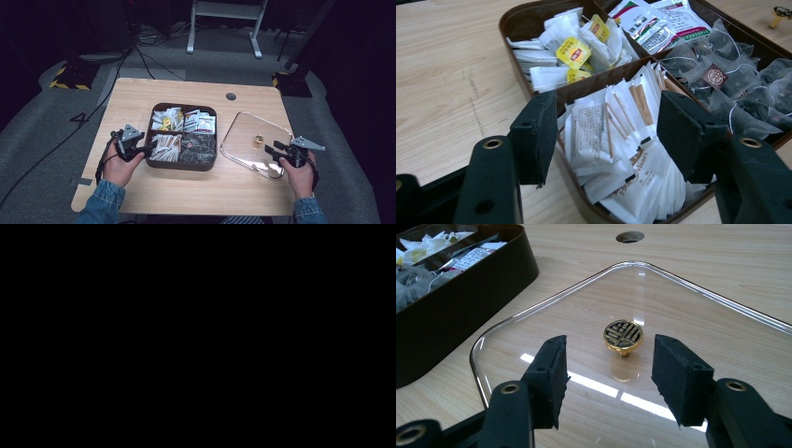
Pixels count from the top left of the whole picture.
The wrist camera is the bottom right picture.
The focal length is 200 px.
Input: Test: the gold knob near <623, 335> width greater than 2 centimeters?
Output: Yes
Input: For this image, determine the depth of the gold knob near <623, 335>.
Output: About 16.8 centimeters
